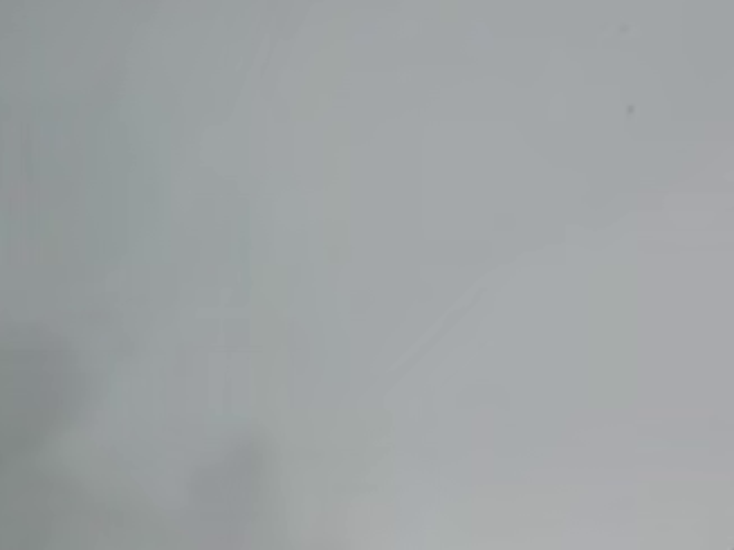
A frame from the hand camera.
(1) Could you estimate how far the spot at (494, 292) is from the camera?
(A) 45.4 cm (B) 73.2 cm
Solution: (A) 45.4 cm
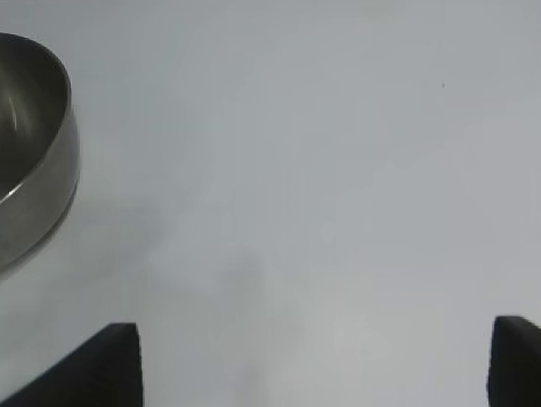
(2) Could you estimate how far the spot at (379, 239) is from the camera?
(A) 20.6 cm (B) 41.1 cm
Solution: (B) 41.1 cm
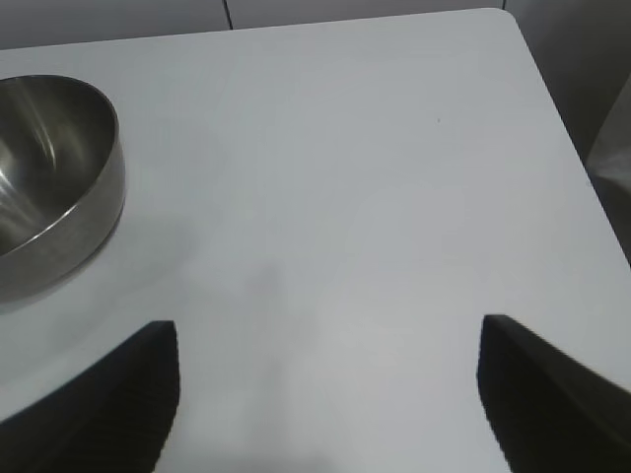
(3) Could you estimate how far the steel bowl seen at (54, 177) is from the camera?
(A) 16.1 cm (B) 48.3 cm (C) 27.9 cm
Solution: (B) 48.3 cm
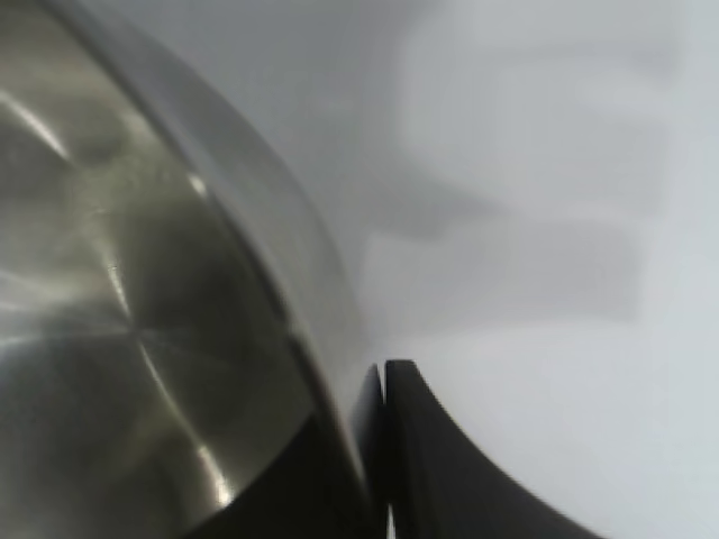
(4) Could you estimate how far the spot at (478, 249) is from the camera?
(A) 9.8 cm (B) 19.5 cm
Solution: (B) 19.5 cm
